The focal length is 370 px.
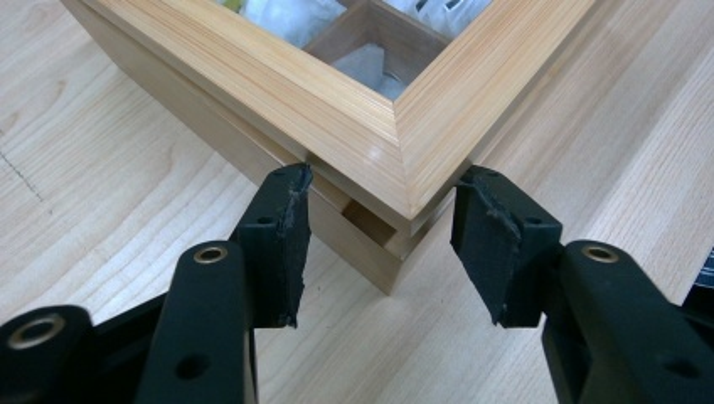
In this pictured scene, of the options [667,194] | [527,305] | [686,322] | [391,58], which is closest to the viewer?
[686,322]

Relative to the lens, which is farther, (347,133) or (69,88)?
(69,88)

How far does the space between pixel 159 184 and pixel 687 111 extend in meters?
0.308

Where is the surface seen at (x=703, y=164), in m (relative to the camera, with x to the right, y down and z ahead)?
(0.190, -0.021, 0.200)

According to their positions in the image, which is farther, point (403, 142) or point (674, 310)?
point (403, 142)

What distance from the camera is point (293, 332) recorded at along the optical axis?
0.172 metres

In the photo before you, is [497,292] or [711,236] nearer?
[497,292]

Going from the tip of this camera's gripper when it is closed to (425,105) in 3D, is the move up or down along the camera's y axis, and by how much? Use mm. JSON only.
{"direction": "up", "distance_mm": 22}

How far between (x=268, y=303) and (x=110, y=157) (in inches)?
7.26

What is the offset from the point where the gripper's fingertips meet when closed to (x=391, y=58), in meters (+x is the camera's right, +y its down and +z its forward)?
(0.011, -0.061, 0.059)

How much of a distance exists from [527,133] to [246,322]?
0.198 metres

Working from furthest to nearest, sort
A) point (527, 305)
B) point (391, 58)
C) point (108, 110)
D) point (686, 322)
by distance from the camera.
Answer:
point (108, 110) → point (391, 58) → point (527, 305) → point (686, 322)

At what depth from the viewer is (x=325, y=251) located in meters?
0.186

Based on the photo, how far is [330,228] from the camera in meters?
0.147

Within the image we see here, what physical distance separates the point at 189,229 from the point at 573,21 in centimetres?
18.9

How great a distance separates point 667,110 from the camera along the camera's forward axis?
213mm

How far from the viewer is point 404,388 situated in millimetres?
163

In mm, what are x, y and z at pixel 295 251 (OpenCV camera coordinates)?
(-15, 12, 88)

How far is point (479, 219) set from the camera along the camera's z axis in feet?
0.298

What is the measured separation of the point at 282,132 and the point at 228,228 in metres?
0.108

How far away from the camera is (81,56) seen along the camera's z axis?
9.52 inches

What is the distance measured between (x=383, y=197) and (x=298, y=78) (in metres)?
0.044

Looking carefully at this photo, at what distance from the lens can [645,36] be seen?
0.234 metres

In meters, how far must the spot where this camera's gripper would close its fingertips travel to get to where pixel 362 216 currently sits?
0.009

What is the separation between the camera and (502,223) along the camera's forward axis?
0.080 m

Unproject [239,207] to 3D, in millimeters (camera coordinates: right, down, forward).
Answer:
(-63, 3, 197)

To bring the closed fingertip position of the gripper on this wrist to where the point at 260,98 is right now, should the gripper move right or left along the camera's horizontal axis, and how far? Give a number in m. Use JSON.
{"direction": "left", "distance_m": 0.032}
